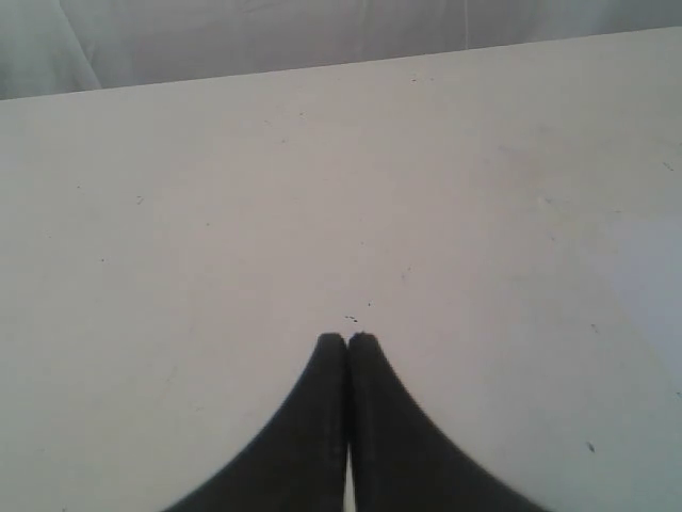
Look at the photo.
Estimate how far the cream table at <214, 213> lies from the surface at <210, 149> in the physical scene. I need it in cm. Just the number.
12.1

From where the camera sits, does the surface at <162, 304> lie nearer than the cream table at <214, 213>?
Yes

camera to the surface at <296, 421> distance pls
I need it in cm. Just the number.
8.0

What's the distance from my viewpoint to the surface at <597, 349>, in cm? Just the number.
28.5

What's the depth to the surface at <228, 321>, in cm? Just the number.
33.5

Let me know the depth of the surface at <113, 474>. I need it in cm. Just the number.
25.9

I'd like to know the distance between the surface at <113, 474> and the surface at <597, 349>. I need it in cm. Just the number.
25.7

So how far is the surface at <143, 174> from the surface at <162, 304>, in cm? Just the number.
20.1

